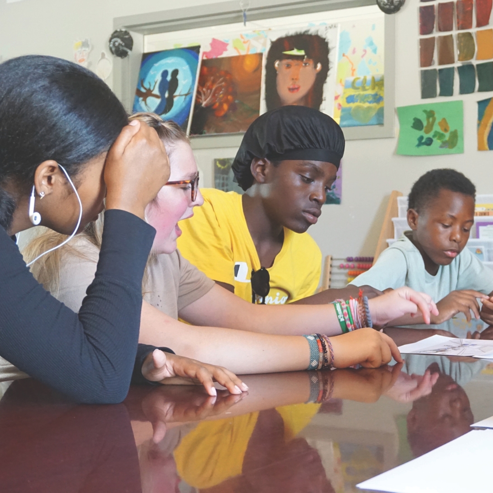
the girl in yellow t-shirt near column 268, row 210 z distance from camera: 2.48 m
